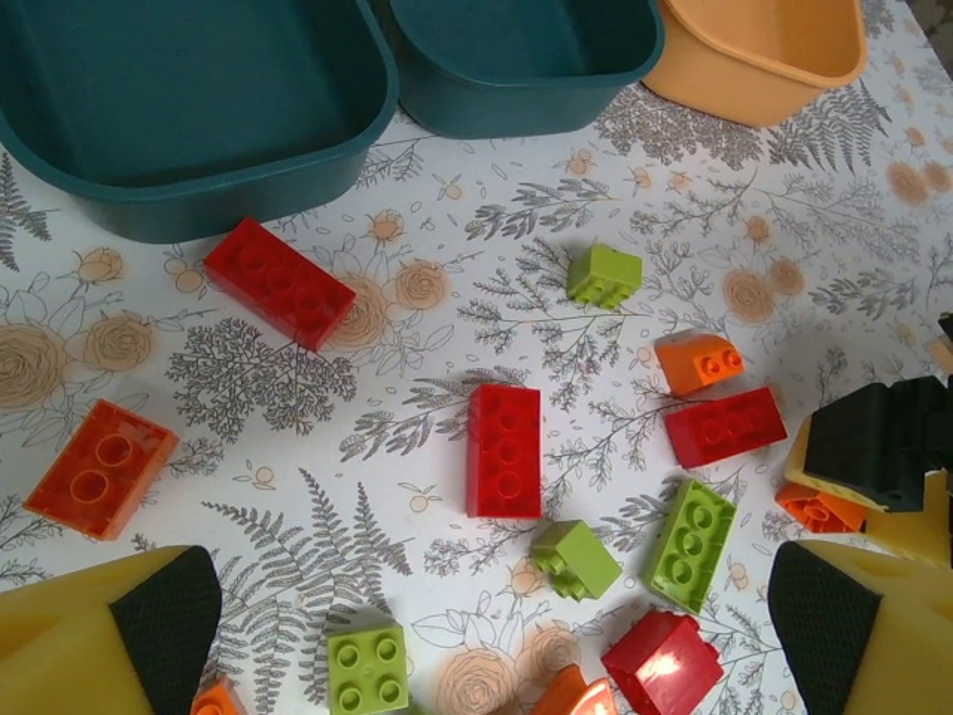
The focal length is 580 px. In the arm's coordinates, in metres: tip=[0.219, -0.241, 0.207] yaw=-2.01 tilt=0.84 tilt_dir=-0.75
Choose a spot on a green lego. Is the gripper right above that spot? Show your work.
Green lego: at (568, 551)
Going straight down, the gripper lands at: (359, 567)
Gap right in the image: about 0.090 m
Gap up in the image: about 0.005 m
Image right, in the arm's axes = (cos(yaw), sin(yaw)) = (cos(-2.01), sin(-2.01)) = (-0.425, -0.905)
Image up, in the arm's axes = (-sin(yaw), cos(yaw)) = (0.905, -0.425)
Move = gap right * image right + gap up * image up = 0.090 * (-0.425, -0.905) + 0.005 * (0.905, -0.425) = (-0.034, -0.084) m
Goal = tip + move = (0.219, -0.241) + (-0.034, -0.084) = (0.185, -0.325) m
Length of the move = sqrt((-0.034)^2 + (-0.084)^2) = 0.091 m
Lined up (within 0.02 m)? 0.091 >= 0.02, so no
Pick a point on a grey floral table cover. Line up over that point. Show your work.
Grey floral table cover: at (792, 239)
Going straight down, the gripper lands at: (359, 567)
Gap right in the image: about 0.293 m
Gap up in the image: about 0.215 m
Image right, in the arm's axes = (cos(yaw), sin(yaw)) = (cos(-2.01), sin(-2.01)) = (-0.425, -0.905)
Image up, in the arm's axes = (-sin(yaw), cos(yaw)) = (0.905, -0.425)
Move = gap right * image right + gap up * image up = 0.293 * (-0.425, -0.905) + 0.215 * (0.905, -0.425) = (0.070, -0.357) m
Goal = tip + move = (0.219, -0.241) + (0.070, -0.357) = (0.289, -0.598) m
Length of the move = sqrt(0.070^2 + (-0.357)^2) = 0.364 m
Already lined up (within 0.02 m)? 0.364 >= 0.02, so no
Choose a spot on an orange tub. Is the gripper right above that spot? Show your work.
Orange tub: at (742, 60)
Going straight down, the gripper lands at: (359, 567)
Gap right in the image: about 0.212 m
Gap up in the image: about 0.293 m
Image right, in the arm's axes = (cos(yaw), sin(yaw)) = (cos(-2.01), sin(-2.01)) = (-0.425, -0.905)
Image up, in the arm's axes = (-sin(yaw), cos(yaw)) = (0.905, -0.425)
Move = gap right * image right + gap up * image up = 0.212 * (-0.425, -0.905) + 0.293 * (0.905, -0.425) = (0.175, -0.316) m
Goal = tip + move = (0.219, -0.241) + (0.175, -0.316) = (0.394, -0.557) m
Length of the move = sqrt(0.175^2 + (-0.316)^2) = 0.361 m
Lined up (within 0.02 m)? 0.361 >= 0.02, so no
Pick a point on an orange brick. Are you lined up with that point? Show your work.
Orange brick: at (700, 361)
Going straight down, the gripper lands at: (359, 567)
Gap right in the image: about 0.178 m
Gap up in the image: about 0.105 m
Image right, in the arm's axes = (cos(yaw), sin(yaw)) = (cos(-2.01), sin(-2.01)) = (-0.425, -0.905)
Image up, in the arm's axes = (-sin(yaw), cos(yaw)) = (0.905, -0.425)
Move = gap right * image right + gap up * image up = 0.178 * (-0.425, -0.905) + 0.105 * (0.905, -0.425) = (0.019, -0.206) m
Goal = tip + move = (0.219, -0.241) + (0.019, -0.206) = (0.238, -0.447) m
Length of the move = sqrt(0.019^2 + (-0.206)^2) = 0.207 m
Lined up (within 0.02 m)? 0.207 >= 0.02, so no
